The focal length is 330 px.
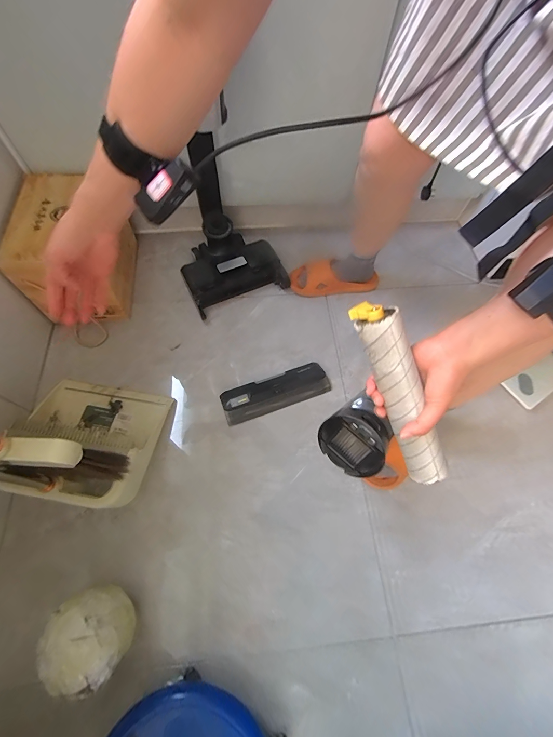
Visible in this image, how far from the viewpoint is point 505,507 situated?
2.204 feet

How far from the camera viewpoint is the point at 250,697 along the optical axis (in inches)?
20.44

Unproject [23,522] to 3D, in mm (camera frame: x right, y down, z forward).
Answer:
(-481, 293, 617)

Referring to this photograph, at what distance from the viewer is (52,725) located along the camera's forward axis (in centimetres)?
51.1

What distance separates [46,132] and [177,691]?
112.5 centimetres

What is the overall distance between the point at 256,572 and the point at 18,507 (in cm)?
47.5

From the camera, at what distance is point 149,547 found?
0.623 m

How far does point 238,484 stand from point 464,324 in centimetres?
53.4

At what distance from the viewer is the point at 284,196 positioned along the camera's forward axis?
0.894 m

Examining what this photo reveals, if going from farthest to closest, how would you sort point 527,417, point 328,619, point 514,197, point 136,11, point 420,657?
point 527,417, point 420,657, point 328,619, point 514,197, point 136,11

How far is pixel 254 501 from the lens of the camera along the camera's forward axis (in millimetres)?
677

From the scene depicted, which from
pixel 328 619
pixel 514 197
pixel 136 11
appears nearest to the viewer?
pixel 136 11

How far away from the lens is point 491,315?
0.332 meters

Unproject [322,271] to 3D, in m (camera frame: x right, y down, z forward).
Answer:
(0.124, -0.260, 0.876)

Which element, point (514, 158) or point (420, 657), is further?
point (420, 657)

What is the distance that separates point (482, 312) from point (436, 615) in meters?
0.578

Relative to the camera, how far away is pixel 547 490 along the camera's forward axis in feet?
2.283

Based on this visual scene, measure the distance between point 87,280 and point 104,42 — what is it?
66.3 cm

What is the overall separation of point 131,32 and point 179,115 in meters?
0.062

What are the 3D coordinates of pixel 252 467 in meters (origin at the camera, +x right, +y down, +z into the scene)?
(-0.052, 0.217, 0.709)

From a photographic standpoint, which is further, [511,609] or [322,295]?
[322,295]

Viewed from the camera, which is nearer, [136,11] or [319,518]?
[136,11]

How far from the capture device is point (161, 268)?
0.921 meters
